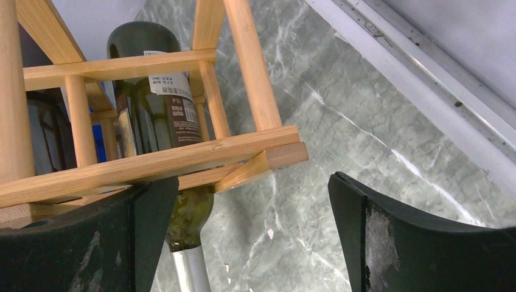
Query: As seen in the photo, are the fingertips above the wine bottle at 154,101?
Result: No.
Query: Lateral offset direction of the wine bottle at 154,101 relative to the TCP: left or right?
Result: Pretty sure it's left.
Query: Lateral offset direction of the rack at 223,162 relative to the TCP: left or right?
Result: Pretty sure it's left.
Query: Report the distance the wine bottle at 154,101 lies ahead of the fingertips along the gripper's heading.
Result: Looks like 10.2 centimetres.
